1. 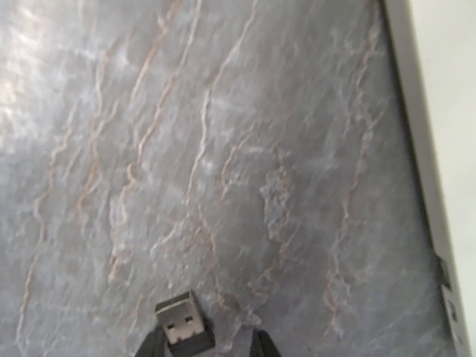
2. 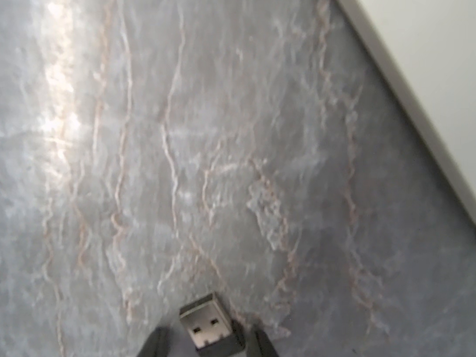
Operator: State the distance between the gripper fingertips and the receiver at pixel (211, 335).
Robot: 0.3 inches
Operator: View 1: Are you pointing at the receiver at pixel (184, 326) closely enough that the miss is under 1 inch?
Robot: yes
